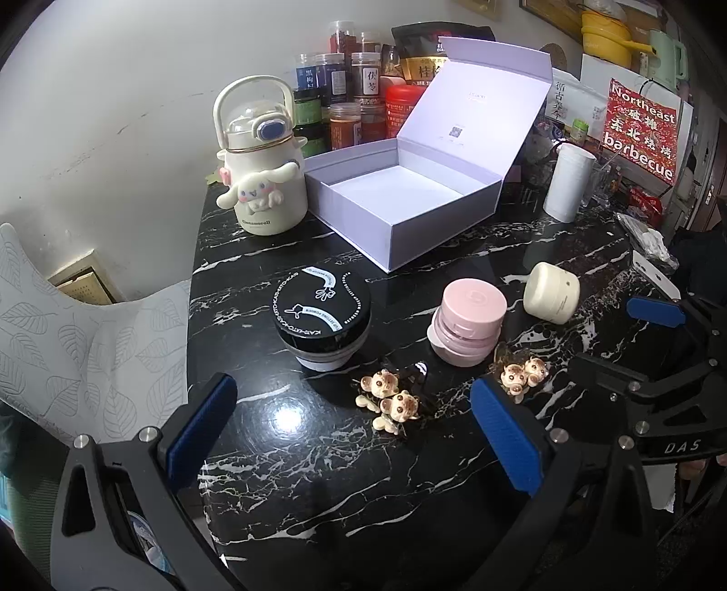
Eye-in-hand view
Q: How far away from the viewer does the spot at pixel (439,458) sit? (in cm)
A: 16.4 cm
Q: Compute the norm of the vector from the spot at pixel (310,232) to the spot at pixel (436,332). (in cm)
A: 21.2 cm
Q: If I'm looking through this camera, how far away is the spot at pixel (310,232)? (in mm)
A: 348 mm
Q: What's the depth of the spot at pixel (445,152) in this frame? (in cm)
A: 39.6 cm
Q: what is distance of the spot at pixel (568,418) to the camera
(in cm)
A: 16.7 cm
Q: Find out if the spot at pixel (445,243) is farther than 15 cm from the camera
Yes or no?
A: yes
